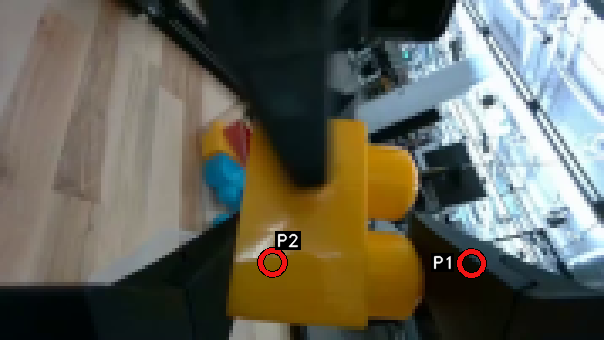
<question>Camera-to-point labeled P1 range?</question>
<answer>Approx. 2.8 inches.</answer>
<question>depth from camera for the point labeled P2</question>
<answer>Approx. 3.4 inches.</answer>
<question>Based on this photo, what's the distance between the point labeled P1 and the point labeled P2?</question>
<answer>Approx. 2.0 inches.</answer>
